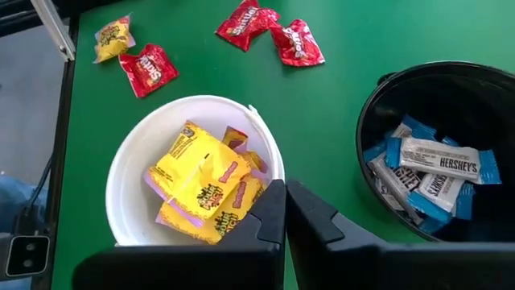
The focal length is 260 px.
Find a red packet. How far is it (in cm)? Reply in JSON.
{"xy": [150, 71], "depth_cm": 39.5}
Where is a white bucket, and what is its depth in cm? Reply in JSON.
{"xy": [133, 201], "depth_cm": 23.9}
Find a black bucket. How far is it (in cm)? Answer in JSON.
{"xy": [456, 95], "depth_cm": 23.3}
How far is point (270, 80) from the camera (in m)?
0.37
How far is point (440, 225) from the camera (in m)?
0.23
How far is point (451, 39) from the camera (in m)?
0.34
